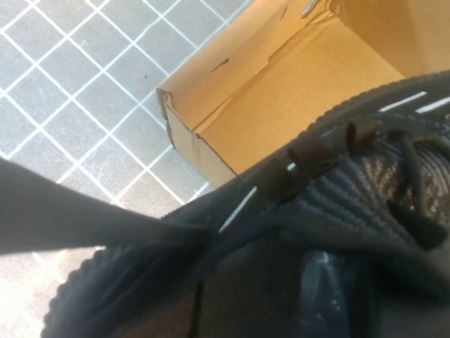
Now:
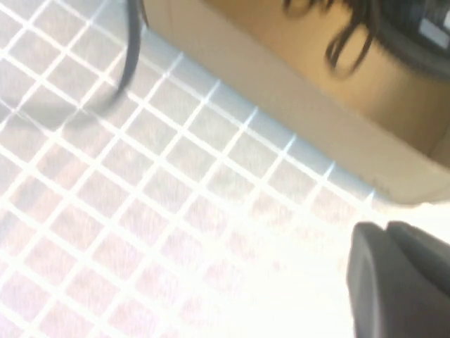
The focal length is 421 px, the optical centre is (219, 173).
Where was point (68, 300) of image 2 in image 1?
out of view
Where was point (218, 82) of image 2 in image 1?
hidden
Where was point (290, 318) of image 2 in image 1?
out of view
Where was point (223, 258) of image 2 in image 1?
out of view
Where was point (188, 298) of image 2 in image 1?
out of view
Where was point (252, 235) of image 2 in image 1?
out of view
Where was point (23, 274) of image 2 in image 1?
out of view
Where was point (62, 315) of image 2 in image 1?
out of view
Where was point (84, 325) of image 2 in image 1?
out of view
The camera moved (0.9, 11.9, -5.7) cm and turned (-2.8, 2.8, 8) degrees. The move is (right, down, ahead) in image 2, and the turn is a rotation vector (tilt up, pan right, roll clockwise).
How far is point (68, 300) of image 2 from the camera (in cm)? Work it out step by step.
Same point in image 1: out of view, so can't triangulate
Depth by eye ≈ 39.1 cm
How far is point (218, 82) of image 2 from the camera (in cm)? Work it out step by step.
Same point in image 1: hidden, so can't triangulate
Depth by eye ≈ 43.7 cm
